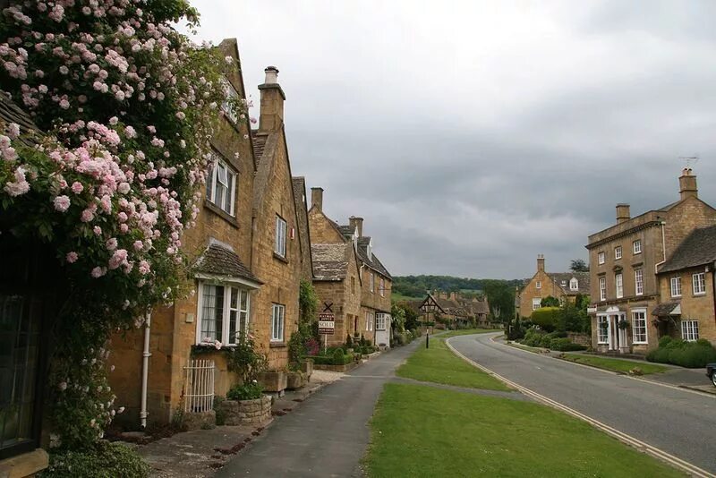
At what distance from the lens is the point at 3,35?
7125 mm

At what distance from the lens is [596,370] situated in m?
34.4

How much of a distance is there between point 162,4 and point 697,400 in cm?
2204

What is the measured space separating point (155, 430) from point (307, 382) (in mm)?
10011

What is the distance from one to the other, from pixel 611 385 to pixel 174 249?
940 inches

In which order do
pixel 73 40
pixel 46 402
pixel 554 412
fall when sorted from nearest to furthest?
pixel 46 402
pixel 73 40
pixel 554 412

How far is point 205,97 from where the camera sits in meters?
9.27

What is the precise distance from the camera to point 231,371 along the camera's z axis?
47.0 ft

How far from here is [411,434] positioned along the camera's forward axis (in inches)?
491

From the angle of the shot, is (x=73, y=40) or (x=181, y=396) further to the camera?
(x=181, y=396)

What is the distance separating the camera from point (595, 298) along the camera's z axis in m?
50.7

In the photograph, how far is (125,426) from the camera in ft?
37.7

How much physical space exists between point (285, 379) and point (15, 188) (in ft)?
46.2

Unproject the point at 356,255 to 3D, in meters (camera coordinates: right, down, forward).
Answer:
(-0.10, 1.21, 41.25)

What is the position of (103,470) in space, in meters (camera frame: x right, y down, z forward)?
(-3.12, 2.83, 6.88)

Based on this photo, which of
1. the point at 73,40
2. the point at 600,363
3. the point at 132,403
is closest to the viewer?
the point at 73,40

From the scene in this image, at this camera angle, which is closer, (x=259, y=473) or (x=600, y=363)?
(x=259, y=473)

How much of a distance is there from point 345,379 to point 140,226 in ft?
61.0

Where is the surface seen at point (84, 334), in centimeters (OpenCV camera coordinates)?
(-330, 115, 679)

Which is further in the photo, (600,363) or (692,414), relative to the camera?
(600,363)

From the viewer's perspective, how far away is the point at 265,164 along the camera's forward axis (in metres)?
18.7

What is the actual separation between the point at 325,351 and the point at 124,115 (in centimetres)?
2342

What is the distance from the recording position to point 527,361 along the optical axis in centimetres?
3934
